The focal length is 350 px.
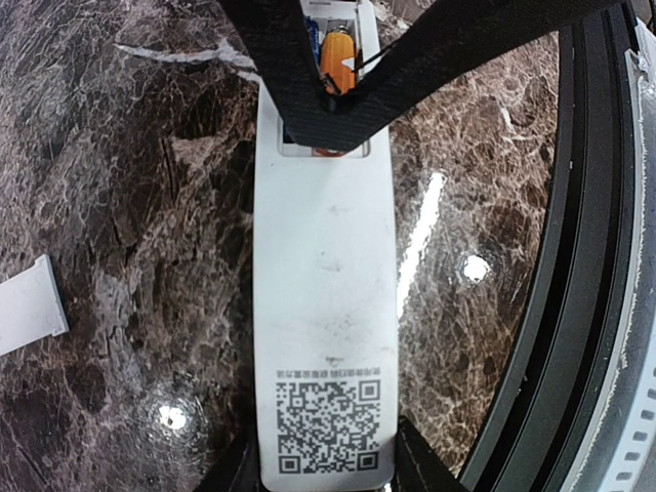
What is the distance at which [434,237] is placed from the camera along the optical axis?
4.31 inches

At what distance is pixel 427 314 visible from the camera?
4.16 inches

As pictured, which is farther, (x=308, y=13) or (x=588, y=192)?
(x=588, y=192)

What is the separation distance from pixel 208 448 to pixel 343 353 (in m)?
0.056

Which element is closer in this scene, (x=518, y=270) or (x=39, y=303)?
(x=39, y=303)

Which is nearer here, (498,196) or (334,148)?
(334,148)

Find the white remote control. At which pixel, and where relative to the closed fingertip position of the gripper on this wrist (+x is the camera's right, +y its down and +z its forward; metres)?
[323, 278], offset (-0.002, -0.047, -0.010)

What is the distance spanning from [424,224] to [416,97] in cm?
5.7

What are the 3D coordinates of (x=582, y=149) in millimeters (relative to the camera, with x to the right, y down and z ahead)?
(119, -44, 123)

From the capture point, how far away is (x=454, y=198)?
112mm

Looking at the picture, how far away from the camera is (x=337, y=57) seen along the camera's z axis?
0.296 feet

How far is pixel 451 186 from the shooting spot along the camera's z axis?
0.113 metres

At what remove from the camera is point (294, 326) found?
3.17 inches

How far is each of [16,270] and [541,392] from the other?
0.645ft

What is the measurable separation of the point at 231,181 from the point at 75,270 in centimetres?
6.0

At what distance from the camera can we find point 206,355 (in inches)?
3.83

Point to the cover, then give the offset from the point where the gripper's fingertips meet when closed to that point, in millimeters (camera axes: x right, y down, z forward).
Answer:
[26,301], offset (-103, -35, -2)

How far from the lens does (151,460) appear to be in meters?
0.090

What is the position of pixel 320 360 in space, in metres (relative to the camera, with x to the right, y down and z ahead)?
(0.000, 0.026, 0.080)
